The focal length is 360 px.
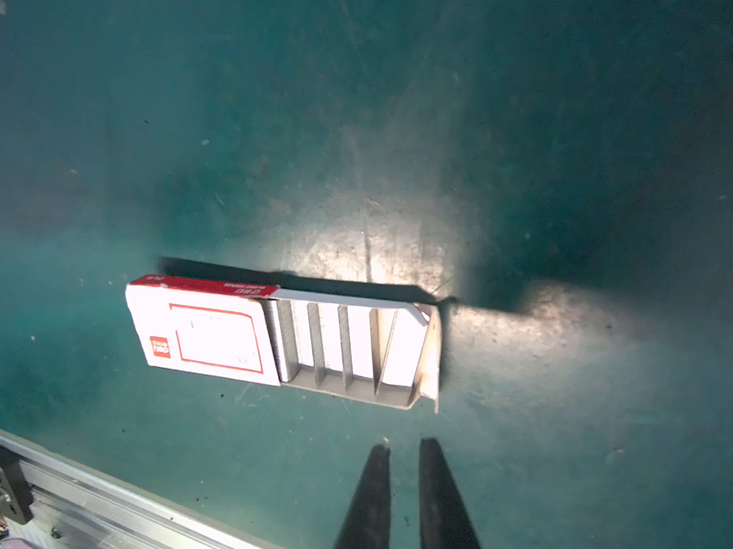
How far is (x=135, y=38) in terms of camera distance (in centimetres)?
13.6

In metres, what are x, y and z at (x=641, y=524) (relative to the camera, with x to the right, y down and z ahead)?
(0.101, 0.086, 0.129)

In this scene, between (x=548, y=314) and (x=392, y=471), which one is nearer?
(x=548, y=314)

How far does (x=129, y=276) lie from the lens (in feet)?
0.610

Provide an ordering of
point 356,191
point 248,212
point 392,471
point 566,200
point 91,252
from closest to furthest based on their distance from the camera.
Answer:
point 566,200 → point 356,191 → point 248,212 → point 392,471 → point 91,252

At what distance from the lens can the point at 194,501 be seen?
0.242 m

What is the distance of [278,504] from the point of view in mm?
210

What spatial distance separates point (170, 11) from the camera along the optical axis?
0.415ft

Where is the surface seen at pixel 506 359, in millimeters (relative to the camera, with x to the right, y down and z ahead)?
(50, 28, 126)

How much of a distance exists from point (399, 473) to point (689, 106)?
0.162 m

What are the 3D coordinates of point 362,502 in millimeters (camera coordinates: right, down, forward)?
(0, 43, 77)

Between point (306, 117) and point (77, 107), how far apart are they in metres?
0.107

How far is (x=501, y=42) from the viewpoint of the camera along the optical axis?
0.092 meters

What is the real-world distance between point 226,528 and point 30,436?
171mm

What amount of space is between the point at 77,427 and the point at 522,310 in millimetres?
292

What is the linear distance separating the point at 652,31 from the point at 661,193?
0.038 metres

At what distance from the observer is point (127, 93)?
0.146 metres

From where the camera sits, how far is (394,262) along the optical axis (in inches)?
5.06

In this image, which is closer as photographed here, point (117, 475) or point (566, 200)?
point (566, 200)

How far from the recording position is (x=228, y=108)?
5.18 inches

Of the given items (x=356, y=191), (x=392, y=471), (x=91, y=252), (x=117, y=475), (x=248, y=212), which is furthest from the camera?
(x=117, y=475)

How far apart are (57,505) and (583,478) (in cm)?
38.9

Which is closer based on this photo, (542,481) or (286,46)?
(286,46)
